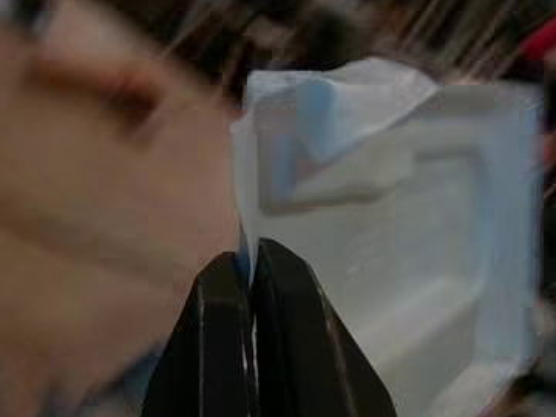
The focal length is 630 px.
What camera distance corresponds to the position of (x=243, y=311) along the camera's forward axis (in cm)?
8.5

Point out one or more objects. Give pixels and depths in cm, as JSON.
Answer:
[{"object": "white plastic tray", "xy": [399, 213], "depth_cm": 15.9}]

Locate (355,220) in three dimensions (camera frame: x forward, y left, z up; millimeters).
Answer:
(148, -18, -2)

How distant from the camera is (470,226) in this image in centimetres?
17.7

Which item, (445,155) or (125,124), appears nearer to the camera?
(445,155)

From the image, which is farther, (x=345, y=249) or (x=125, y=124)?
(x=125, y=124)

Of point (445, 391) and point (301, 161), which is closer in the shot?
point (301, 161)

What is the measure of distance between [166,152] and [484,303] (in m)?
0.39

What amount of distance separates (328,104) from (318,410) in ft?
0.25

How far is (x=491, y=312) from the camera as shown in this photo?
0.18 metres

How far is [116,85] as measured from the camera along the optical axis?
541mm

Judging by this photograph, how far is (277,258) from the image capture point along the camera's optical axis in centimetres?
10.0

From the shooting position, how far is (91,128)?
49.6 centimetres

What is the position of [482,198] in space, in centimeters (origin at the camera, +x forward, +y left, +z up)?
(17.8, -5.5, 0.3)

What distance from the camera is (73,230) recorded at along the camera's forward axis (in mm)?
389

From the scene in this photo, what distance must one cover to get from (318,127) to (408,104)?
0.03 meters

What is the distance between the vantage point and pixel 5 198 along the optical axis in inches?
14.81
